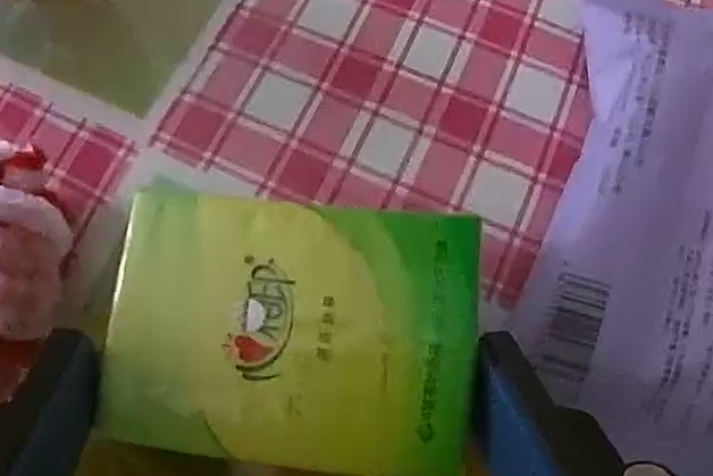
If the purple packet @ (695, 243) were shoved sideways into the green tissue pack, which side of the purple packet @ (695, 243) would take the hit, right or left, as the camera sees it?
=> left
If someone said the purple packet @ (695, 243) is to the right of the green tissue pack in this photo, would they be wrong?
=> no
